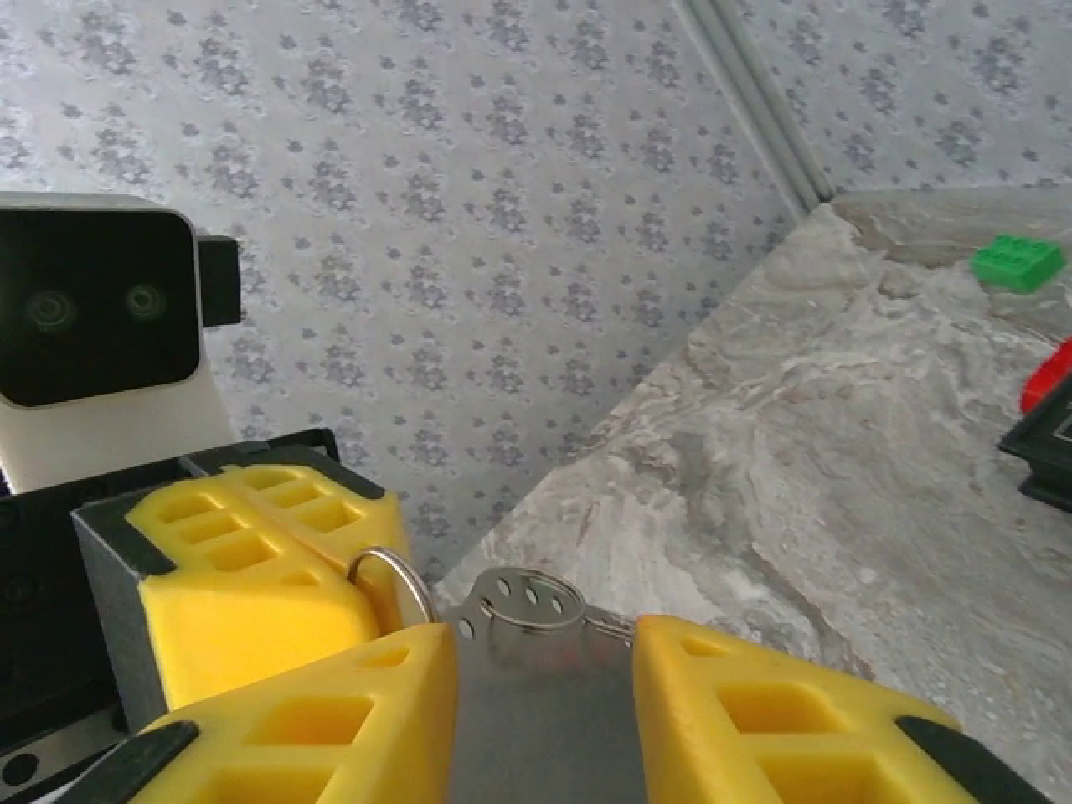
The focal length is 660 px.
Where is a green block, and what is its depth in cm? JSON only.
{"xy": [1017, 263], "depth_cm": 45.8}
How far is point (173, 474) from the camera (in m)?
0.156
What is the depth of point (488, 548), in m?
0.682
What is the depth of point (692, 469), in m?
0.563
